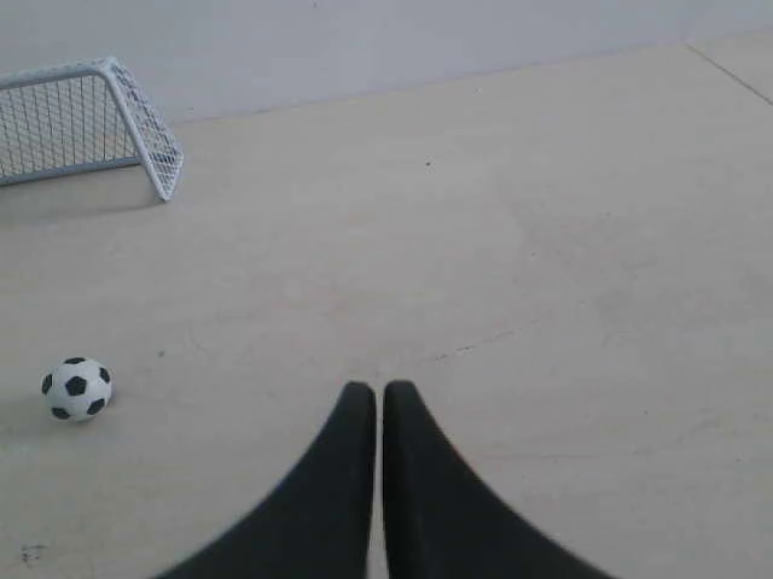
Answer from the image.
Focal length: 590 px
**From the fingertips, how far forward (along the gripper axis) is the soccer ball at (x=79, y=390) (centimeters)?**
Around 18.1 cm.

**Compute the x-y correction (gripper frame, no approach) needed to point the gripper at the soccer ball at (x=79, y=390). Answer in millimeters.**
Left 162 mm / down 105 mm.

